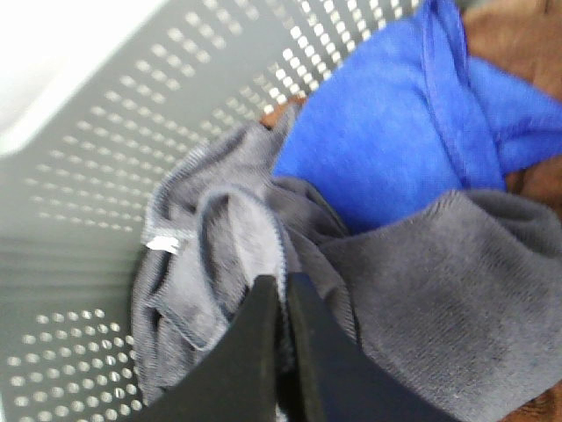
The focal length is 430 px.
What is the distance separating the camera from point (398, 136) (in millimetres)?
215

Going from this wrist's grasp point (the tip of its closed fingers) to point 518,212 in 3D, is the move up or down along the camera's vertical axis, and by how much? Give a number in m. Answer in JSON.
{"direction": "up", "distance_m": 0.023}

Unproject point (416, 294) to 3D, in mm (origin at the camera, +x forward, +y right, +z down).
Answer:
(165, 52, 39)

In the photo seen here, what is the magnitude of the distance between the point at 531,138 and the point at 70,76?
20.0 cm

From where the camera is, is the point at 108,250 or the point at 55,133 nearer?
the point at 55,133

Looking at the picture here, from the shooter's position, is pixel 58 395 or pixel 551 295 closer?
pixel 551 295

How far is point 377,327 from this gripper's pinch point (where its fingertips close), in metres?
0.069

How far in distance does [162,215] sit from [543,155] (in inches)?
8.16

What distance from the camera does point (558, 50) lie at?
0.187 metres

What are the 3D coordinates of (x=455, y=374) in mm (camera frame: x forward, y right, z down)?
(162, 65, 67)

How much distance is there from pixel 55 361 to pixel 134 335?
0.047 meters

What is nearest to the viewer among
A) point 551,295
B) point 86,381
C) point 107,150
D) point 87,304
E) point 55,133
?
point 551,295

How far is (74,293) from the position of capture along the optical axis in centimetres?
27.8

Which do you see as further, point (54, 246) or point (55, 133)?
point (54, 246)

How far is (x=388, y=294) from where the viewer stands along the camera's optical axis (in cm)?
17.0

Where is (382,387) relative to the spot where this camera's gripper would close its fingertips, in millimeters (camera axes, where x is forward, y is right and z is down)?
(-53, 16, -2)

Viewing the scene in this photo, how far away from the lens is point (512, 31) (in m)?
0.211

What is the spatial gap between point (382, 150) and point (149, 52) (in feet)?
0.389

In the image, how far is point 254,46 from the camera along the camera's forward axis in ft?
0.716

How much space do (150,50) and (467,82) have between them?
149 millimetres

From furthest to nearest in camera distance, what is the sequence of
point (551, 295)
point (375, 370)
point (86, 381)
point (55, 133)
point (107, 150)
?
point (86, 381), point (107, 150), point (55, 133), point (551, 295), point (375, 370)

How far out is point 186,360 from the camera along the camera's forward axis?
0.816 feet

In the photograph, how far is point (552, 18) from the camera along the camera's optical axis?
0.205 metres

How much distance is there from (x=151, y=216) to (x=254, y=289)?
181 mm

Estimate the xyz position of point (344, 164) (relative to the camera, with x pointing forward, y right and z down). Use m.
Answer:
(0.224, 0.034, -0.014)

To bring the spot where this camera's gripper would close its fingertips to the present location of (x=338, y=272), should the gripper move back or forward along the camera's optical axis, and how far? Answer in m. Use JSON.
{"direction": "forward", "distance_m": 0.059}

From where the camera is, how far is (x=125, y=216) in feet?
0.924
